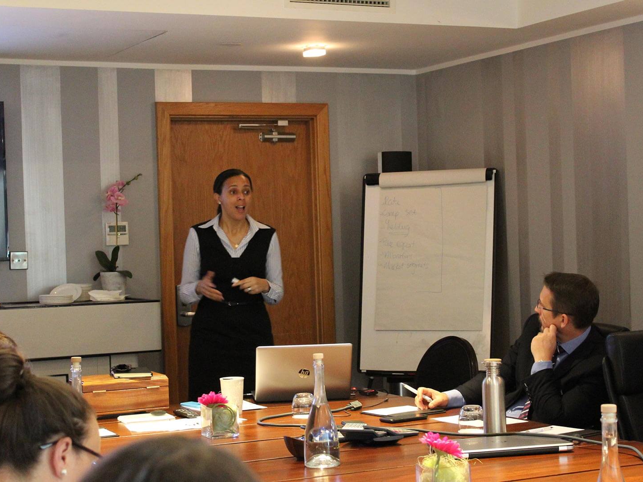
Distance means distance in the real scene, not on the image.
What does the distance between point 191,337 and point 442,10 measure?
6.99 feet

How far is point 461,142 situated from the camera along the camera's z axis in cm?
550

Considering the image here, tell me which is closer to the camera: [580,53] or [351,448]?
[351,448]

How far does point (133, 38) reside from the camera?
4620mm

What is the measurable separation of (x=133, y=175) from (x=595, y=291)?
308 centimetres

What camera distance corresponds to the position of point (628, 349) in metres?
2.82

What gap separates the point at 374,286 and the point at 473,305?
63 cm

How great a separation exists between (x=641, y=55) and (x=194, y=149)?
104 inches

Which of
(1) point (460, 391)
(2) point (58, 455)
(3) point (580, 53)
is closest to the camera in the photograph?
(2) point (58, 455)

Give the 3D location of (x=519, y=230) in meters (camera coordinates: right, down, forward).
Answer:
(1.16, -0.06, 5.13)

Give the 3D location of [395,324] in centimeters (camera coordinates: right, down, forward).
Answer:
(44, 50, 528)

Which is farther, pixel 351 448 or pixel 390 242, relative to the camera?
pixel 390 242

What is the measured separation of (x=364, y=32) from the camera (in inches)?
183

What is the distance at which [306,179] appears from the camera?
5.71 metres

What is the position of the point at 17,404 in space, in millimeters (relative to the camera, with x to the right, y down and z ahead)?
(-503, 271, 1477)

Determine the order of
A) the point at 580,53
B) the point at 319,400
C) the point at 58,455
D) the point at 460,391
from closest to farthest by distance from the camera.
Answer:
the point at 58,455, the point at 319,400, the point at 460,391, the point at 580,53

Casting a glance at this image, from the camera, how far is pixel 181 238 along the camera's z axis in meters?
5.43

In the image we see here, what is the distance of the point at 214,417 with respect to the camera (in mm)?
2669

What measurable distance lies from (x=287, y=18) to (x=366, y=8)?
411 mm

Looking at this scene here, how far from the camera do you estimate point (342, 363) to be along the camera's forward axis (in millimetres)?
3257

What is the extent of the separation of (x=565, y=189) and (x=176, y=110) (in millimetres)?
2344

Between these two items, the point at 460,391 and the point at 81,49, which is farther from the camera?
the point at 81,49

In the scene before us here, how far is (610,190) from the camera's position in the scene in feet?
15.0
